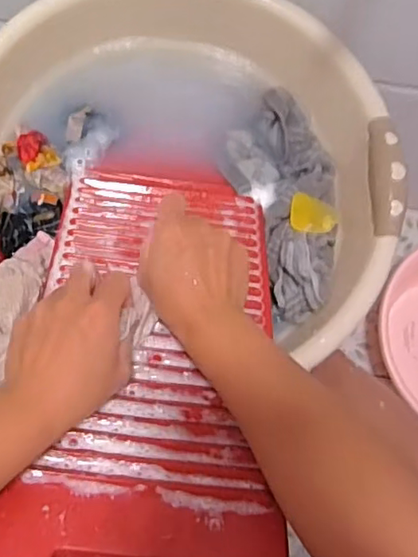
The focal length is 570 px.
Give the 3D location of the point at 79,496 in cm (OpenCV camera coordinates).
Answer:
(-8.7, 14.6, 35.8)

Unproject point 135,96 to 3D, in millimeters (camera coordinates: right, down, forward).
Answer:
(-80, -186, 604)

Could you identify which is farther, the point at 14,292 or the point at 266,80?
the point at 266,80

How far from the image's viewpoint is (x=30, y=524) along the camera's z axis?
0.34 m

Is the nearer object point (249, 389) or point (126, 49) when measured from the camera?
point (249, 389)

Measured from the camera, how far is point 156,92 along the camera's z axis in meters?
0.60

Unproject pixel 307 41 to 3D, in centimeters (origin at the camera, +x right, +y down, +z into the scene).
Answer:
(9.2, -23.1, 60.8)

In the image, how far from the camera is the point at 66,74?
0.60 metres

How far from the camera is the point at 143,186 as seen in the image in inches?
23.02

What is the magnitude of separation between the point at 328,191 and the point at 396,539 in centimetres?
38.4

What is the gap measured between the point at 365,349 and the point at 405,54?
1.455 feet

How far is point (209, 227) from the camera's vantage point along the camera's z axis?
1.441 ft

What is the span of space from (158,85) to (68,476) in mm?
409

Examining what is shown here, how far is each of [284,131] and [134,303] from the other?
0.28 m

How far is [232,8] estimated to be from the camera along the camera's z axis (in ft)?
1.99

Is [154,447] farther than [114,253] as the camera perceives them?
No

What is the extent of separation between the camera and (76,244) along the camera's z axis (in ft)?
1.68

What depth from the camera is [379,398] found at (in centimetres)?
69.0

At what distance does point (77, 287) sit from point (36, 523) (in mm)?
161

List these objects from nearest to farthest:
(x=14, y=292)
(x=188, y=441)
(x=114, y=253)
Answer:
(x=188, y=441) → (x=14, y=292) → (x=114, y=253)

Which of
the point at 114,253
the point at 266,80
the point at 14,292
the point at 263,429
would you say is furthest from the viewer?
the point at 266,80

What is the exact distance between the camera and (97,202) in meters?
0.56

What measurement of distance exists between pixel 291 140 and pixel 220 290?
27.1cm
